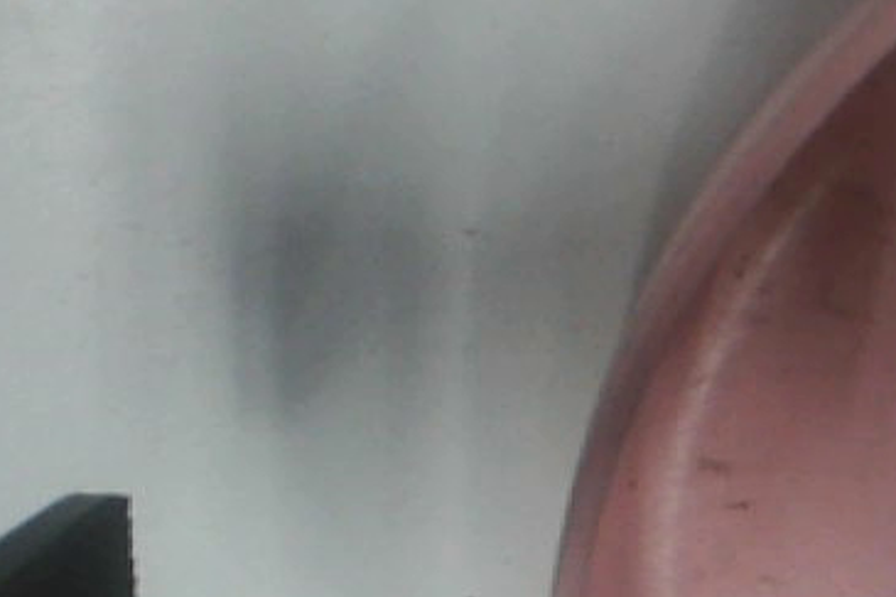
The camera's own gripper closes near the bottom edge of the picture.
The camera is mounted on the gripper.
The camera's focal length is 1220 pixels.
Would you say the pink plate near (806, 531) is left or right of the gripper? right
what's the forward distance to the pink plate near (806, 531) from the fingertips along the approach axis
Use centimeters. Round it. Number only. 3
